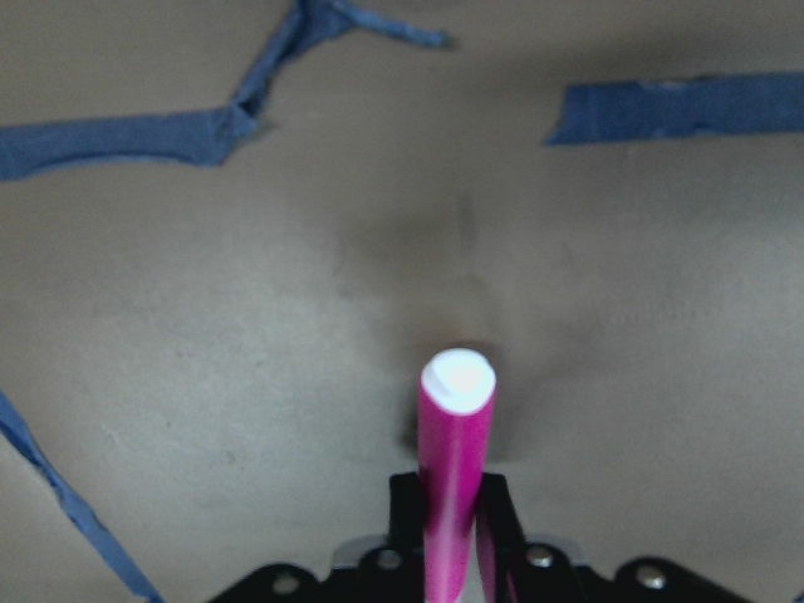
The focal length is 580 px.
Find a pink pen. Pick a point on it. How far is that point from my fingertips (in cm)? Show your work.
Where the fingertips would meet: pixel (448, 516), depth ≈ 16.0 cm
Pink pen: pixel (459, 382), depth ≈ 12.3 cm
Forward = object depth − fingertip depth = 12.3 − 16.0 = -3.7 cm
Right of the fingertips ≈ 0.0 cm
Down from the fingertips ≈ -4.2 cm
Distance = √(forward² + right² + down²) = √((-3.7)² + 0.0² + (-4.2)²) = 5.6 cm
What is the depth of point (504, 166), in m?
0.101
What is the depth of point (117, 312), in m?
0.125
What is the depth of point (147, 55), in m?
0.091
